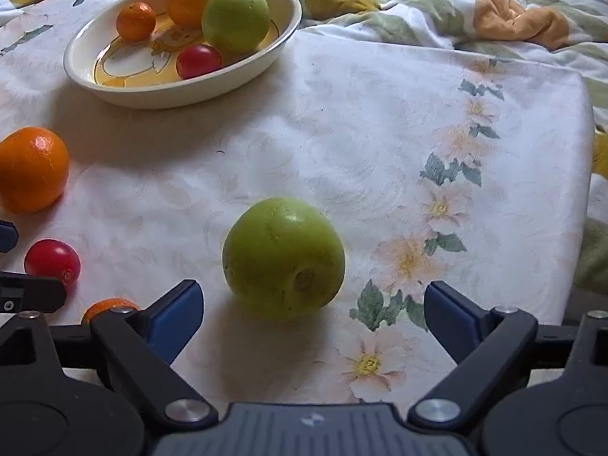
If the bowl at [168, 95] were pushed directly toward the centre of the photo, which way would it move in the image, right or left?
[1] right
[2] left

1

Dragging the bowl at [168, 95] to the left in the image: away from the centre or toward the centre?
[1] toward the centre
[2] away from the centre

2

